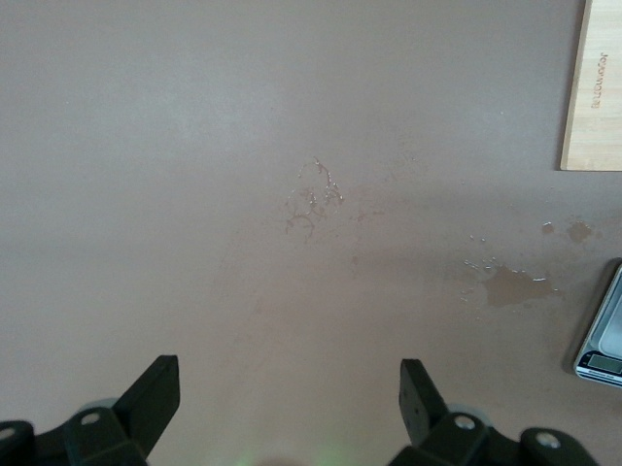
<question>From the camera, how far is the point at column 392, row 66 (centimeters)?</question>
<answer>About 52.4 centimeters.</answer>
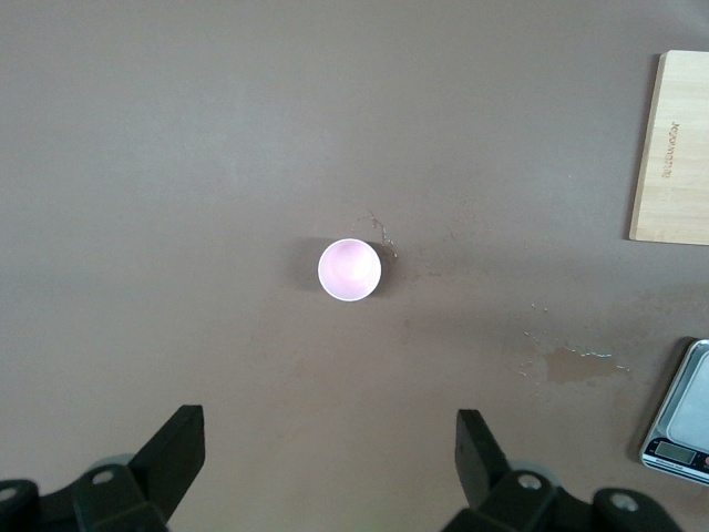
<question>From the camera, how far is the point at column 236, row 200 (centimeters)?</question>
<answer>About 60.0 centimeters.</answer>
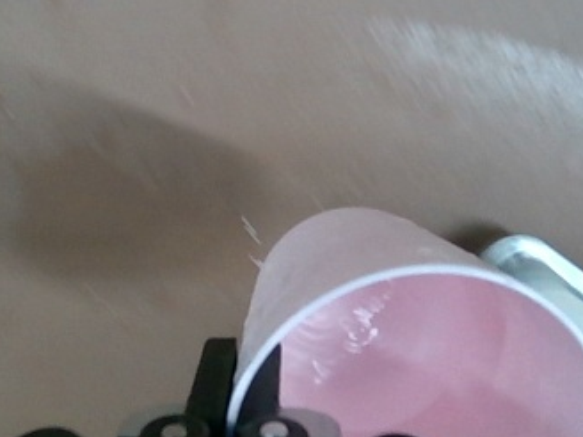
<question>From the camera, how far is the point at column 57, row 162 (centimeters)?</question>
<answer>About 27.0 centimeters.</answer>
